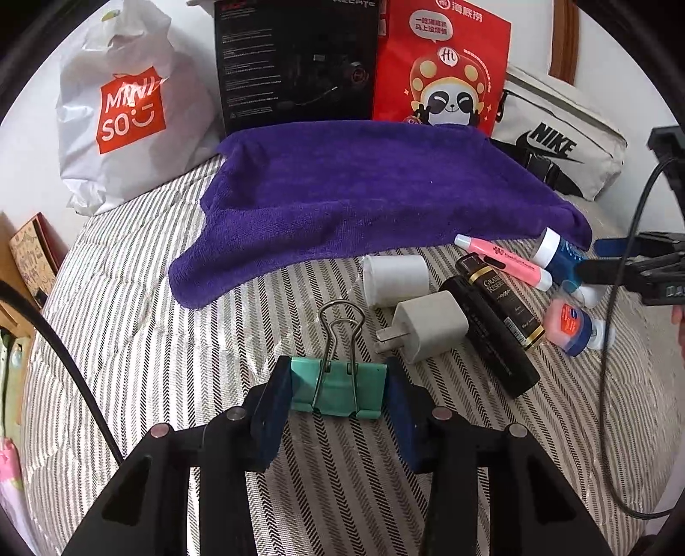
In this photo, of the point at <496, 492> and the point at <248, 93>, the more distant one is the point at <248, 93>.
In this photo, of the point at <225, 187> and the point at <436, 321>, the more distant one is the point at <225, 187>.
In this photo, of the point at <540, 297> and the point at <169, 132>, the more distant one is the point at <169, 132>.
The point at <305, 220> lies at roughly 0.146 m from the camera.
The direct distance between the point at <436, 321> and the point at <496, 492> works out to 0.080 m.
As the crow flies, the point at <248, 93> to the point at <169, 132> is 0.112 m.
